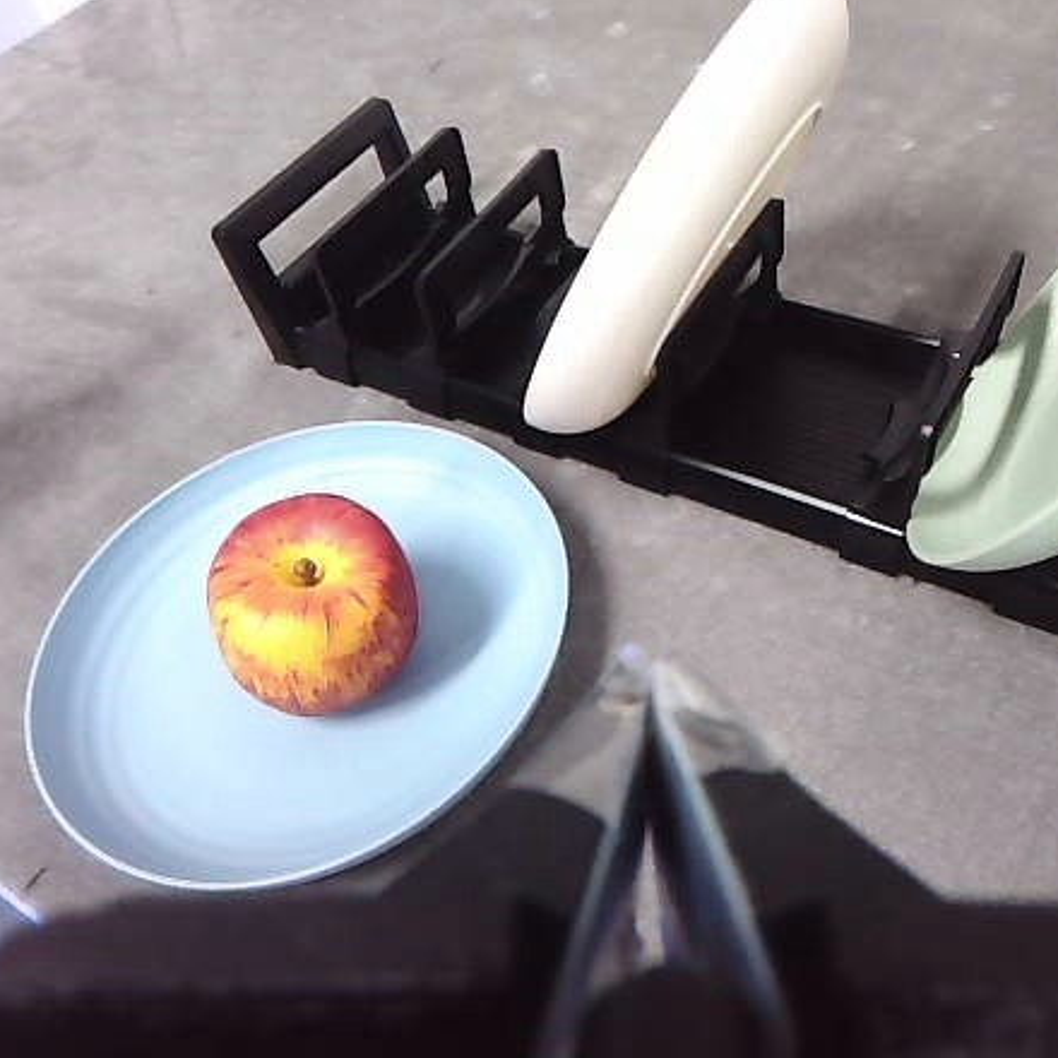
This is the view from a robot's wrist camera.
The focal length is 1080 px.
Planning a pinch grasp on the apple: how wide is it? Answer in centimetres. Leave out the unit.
6.6

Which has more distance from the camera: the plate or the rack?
rack

